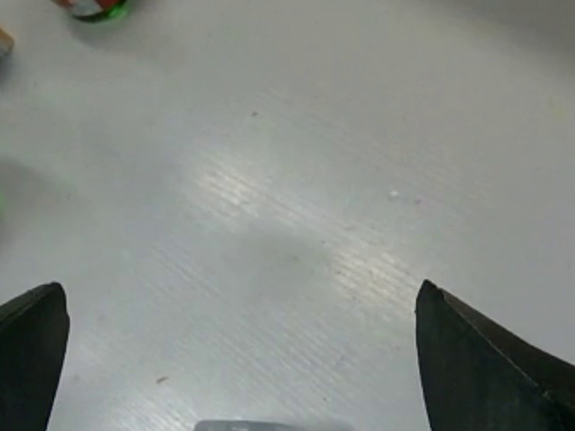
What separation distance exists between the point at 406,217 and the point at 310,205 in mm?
59

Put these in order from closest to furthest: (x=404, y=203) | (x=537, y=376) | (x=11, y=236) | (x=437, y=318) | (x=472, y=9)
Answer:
(x=537, y=376), (x=437, y=318), (x=404, y=203), (x=472, y=9), (x=11, y=236)

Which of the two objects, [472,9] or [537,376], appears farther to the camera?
[472,9]

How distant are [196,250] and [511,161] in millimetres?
197

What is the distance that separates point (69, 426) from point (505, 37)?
362 mm

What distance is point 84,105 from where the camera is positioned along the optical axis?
0.495 metres

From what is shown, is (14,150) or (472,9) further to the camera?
(14,150)

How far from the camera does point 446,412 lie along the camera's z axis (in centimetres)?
12.3

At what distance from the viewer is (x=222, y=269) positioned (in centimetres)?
42.7

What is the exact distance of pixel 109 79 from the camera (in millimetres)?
498

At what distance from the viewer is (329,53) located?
18.03 inches

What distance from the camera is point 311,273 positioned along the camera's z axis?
411 millimetres

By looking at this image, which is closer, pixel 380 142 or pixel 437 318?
pixel 437 318

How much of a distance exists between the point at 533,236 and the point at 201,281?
197 millimetres

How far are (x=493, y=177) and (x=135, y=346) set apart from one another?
9.40 inches

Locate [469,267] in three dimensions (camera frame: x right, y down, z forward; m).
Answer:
(0.102, 0.029, 0.390)

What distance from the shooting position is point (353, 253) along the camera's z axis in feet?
1.341

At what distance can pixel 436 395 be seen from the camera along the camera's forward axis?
0.426 feet

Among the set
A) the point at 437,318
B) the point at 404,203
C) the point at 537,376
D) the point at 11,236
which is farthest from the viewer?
the point at 11,236

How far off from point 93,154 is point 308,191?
0.160 meters

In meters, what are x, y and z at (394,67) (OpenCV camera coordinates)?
(0.068, -0.095, 0.442)

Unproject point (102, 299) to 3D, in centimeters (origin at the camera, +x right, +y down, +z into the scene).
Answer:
(-12.0, 5.4, 44.1)

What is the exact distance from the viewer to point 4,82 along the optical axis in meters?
0.523
